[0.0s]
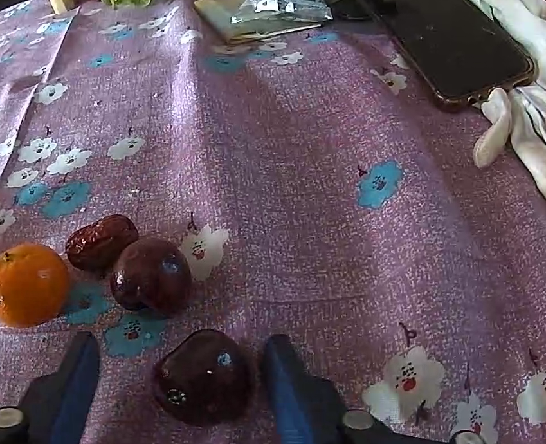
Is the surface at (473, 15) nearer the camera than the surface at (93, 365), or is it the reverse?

the surface at (93, 365)

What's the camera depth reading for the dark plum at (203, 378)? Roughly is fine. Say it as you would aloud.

eleven centimetres

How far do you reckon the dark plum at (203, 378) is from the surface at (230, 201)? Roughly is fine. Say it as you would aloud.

eight centimetres

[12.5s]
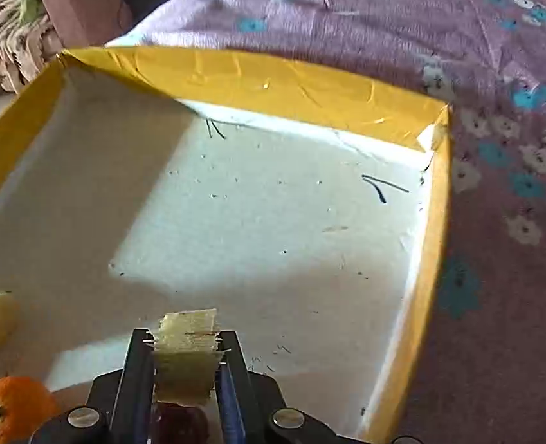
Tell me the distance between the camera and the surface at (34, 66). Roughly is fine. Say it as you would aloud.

one hundred thirty centimetres

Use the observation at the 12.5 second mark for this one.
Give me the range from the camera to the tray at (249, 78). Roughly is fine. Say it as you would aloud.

nineteen centimetres

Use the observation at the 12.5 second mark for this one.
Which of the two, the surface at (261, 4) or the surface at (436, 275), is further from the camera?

the surface at (261, 4)

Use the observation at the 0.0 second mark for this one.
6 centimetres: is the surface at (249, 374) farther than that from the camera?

yes

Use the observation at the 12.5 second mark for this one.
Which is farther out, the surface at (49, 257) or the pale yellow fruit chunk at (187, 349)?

the surface at (49, 257)

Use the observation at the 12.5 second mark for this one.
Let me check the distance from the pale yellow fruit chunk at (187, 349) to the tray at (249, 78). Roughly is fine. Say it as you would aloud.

fourteen centimetres

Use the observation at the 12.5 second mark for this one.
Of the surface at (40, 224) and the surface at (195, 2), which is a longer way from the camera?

the surface at (195, 2)

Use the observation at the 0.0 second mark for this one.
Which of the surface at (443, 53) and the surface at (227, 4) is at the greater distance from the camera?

the surface at (227, 4)

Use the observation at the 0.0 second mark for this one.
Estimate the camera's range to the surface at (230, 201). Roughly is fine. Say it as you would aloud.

sixteen centimetres

